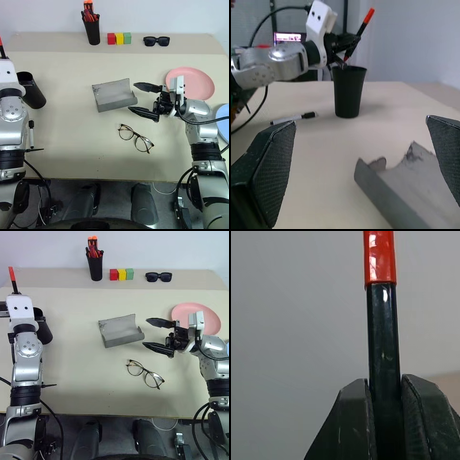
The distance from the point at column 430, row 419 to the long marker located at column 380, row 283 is 5 cm.
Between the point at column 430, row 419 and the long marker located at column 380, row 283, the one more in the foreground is the point at column 430, row 419.
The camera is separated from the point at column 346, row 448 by 6 cm.
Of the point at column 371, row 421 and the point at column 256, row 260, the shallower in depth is the point at column 371, row 421.
